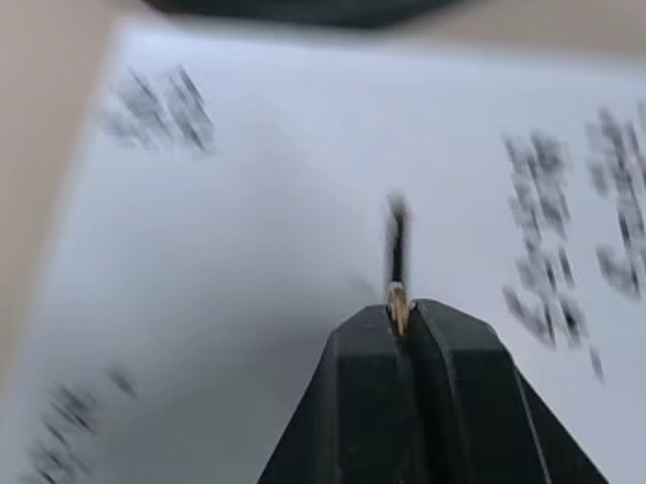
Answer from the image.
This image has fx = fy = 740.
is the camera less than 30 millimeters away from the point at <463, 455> No.
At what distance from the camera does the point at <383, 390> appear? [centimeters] 6.9 centimeters.
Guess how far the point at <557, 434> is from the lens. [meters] 0.067 meters.
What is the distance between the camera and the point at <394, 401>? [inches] 2.7 inches.
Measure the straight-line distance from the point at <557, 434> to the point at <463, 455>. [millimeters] 10 millimeters.
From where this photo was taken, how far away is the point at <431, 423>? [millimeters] 69 millimeters.
